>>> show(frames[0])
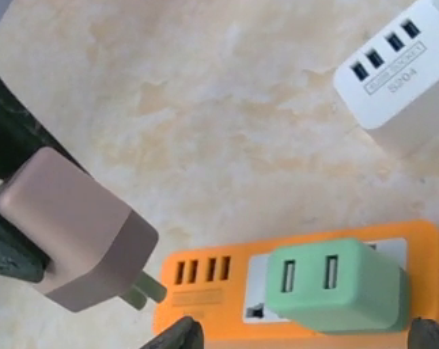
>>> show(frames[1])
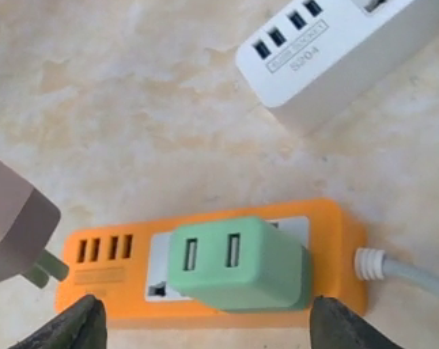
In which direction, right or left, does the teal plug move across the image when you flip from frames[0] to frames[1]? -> Left
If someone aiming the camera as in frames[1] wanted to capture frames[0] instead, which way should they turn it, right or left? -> Left
